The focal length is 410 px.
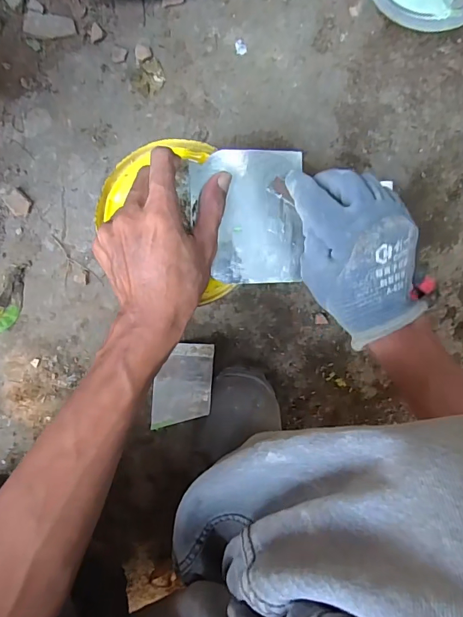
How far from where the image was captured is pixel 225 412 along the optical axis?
0.49 m

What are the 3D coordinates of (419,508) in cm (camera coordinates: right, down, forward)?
(6.5, 7.0, 14.3)

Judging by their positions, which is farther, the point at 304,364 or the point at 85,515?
the point at 304,364

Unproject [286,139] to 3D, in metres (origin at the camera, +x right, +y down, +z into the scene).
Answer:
(0.070, -0.214, 0.521)

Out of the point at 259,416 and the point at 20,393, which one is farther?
the point at 20,393

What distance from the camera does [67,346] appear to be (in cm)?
53.7

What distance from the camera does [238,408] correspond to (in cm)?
49.0

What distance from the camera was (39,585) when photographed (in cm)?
25.5

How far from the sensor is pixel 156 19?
20.20 inches

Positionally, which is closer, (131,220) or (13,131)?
(131,220)

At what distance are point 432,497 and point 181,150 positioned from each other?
324mm

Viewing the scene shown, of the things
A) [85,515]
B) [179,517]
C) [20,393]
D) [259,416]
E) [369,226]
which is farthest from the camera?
[20,393]

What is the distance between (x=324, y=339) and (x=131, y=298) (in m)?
0.30

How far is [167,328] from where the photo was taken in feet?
1.08

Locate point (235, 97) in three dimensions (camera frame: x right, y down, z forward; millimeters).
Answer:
(5, -264, 514)

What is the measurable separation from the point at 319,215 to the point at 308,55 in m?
0.31

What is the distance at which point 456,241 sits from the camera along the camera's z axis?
54.7 centimetres

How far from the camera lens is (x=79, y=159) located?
51.9 cm

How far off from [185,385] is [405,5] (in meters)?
0.47

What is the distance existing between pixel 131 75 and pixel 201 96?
3.59 inches

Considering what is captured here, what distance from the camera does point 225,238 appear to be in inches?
14.86

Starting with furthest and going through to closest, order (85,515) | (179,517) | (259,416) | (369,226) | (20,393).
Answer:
(20,393)
(259,416)
(179,517)
(369,226)
(85,515)

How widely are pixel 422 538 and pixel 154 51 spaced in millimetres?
569
